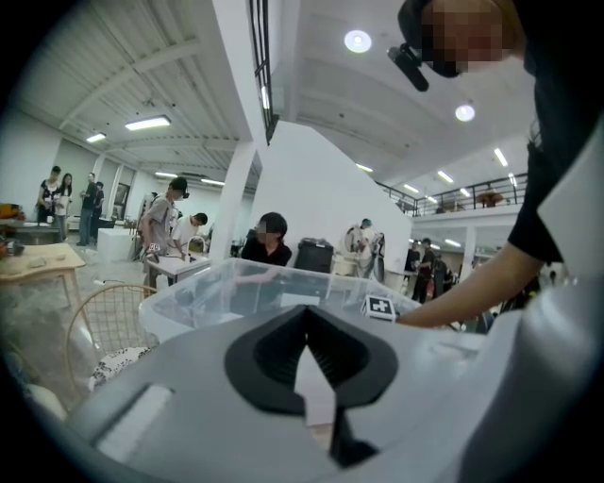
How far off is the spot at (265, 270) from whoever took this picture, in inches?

Around 20.8in

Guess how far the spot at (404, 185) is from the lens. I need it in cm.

Around 695.1cm

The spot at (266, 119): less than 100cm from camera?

No

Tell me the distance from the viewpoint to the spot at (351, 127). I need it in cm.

Around 492.2cm

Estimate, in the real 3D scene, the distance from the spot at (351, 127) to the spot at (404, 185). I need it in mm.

Around 4618mm

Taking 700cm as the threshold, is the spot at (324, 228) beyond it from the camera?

No

